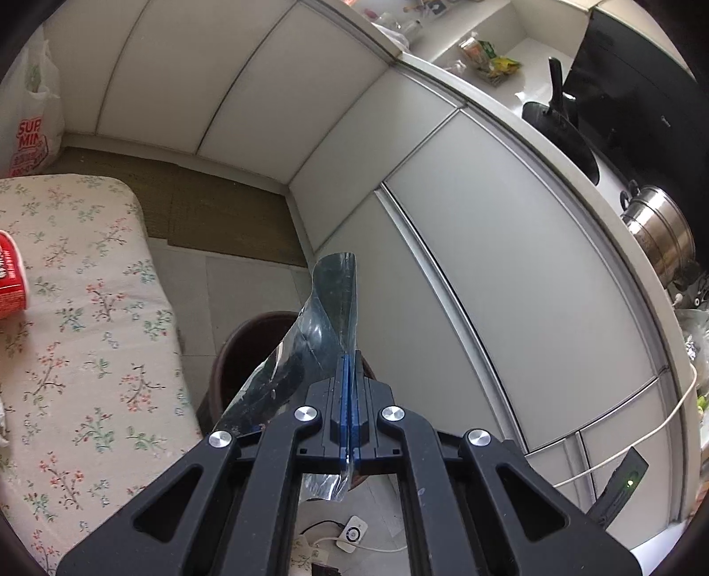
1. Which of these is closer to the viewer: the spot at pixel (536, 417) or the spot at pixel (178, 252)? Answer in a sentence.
Checking the spot at pixel (536, 417) against the spot at pixel (178, 252), the one with less depth is the spot at pixel (536, 417).
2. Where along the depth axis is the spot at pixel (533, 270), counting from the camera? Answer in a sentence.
The estimated depth of the spot at pixel (533, 270) from the camera is 419 millimeters.
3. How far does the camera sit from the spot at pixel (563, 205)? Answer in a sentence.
The spot at pixel (563, 205) is at a depth of 374 millimeters.
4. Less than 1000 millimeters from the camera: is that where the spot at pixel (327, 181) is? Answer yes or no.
yes
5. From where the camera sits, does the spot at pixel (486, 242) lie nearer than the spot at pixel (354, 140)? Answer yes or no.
yes
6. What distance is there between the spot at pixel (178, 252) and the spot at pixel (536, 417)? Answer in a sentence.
The actual distance between the spot at pixel (178, 252) and the spot at pixel (536, 417) is close to 902 millimeters.
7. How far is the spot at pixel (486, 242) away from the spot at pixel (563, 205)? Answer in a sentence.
The 3D distance between the spot at pixel (486, 242) and the spot at pixel (563, 205) comes to 183 millimeters.
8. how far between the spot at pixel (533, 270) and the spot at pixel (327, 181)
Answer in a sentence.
The distance of the spot at pixel (533, 270) from the spot at pixel (327, 181) is about 683 millimeters.
